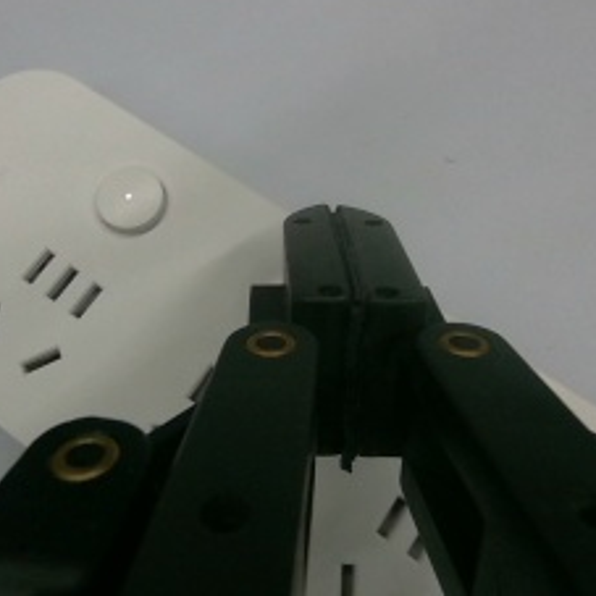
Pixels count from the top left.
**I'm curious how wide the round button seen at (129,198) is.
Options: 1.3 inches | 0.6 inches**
0.6 inches

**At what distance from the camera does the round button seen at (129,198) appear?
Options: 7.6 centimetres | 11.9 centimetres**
11.9 centimetres

